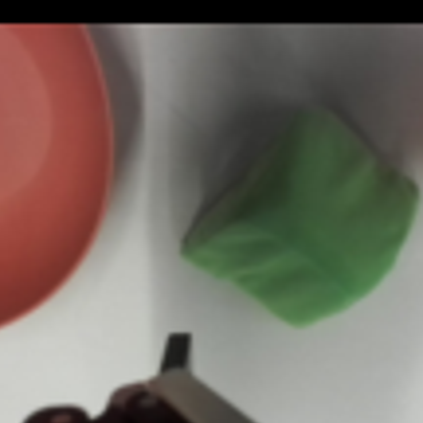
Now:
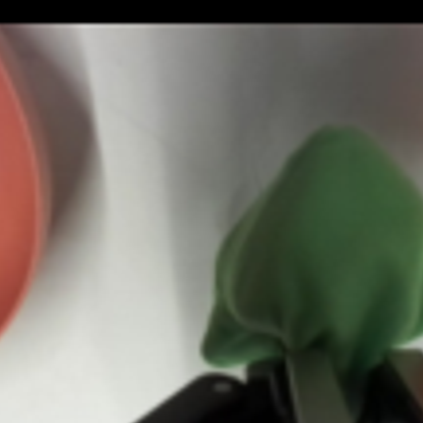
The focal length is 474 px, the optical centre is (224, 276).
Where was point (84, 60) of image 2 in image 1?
[141, 56]
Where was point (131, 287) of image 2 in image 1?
[157, 259]
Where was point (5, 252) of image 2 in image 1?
[56, 217]
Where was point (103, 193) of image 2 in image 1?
[143, 173]
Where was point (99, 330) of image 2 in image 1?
[124, 296]
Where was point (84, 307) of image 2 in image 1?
[113, 273]
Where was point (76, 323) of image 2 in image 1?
[104, 287]
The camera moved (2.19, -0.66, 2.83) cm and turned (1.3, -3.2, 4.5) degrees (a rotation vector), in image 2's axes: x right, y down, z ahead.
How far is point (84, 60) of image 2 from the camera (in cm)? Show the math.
In image 1: (141, 56)
Lens distortion: small
Without the rotation = (141, 56) rotated by (-1.3, 3.2, -4.5) degrees = (153, 77)
Disparity in x = 153 - 84 = 69 px
Pixels from centre = 153 - 224 = -71 px
Depth = (focal length × move right - pixels from centre × move ahead) / disparity = (474 × 2.19 - (-71) × 2.83) / 69 = (1038.06 - (-200.93)) / 69 = 1238.99 / 69 = 18.0 cm
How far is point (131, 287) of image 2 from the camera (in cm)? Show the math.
In image 1: (157, 259)
Lens distortion: small
Without the rotation = (157, 259) rotated by (-1.3, 3.2, -4.5) degrees = (183, 274)
Disparity in x = 183 - 131 = 52 px
Pixels from centre = 183 - 224 = -41 px
Depth = (focal length × move right - pixels from centre × move ahead) / disparity = (474 × 2.19 - (-41) × 2.83) / 52 = (1038.06 - (-116.03)) / 52 = 1154.09 / 52 = 22.2 cm
